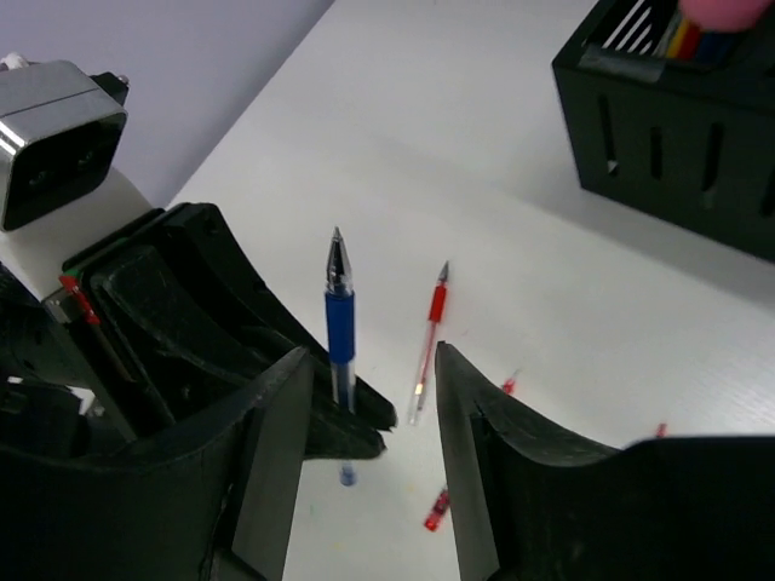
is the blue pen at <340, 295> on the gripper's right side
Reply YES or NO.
NO
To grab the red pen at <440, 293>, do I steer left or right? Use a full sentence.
Aligning the TCP with the red pen at <440, 293> requires a shift to the right.
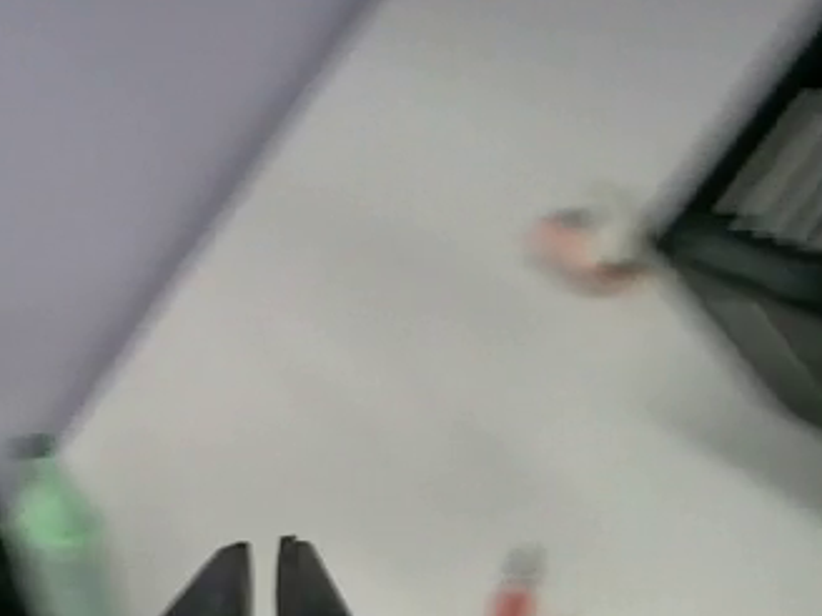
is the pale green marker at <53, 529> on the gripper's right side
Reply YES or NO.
NO
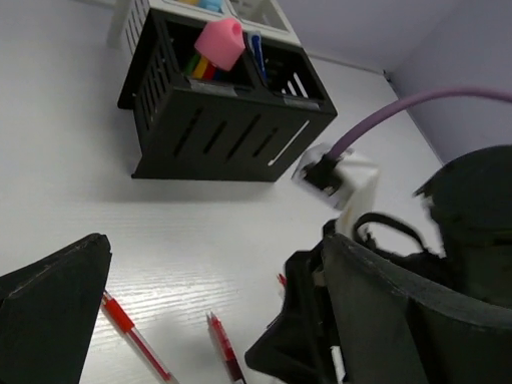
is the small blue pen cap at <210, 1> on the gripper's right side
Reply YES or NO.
NO
